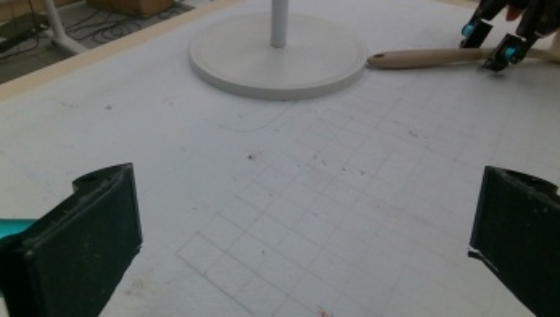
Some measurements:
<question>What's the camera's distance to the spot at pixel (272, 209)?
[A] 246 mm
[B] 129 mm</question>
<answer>[A]</answer>
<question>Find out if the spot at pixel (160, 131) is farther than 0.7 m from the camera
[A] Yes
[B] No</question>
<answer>[B]</answer>
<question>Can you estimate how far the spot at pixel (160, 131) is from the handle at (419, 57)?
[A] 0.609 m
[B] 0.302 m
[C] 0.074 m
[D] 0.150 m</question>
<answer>[B]</answer>
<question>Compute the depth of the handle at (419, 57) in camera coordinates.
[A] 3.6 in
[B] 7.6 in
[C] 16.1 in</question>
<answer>[C]</answer>
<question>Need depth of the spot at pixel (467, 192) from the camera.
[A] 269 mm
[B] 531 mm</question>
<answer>[A]</answer>
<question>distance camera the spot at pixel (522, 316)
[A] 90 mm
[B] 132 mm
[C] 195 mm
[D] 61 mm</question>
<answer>[C]</answer>
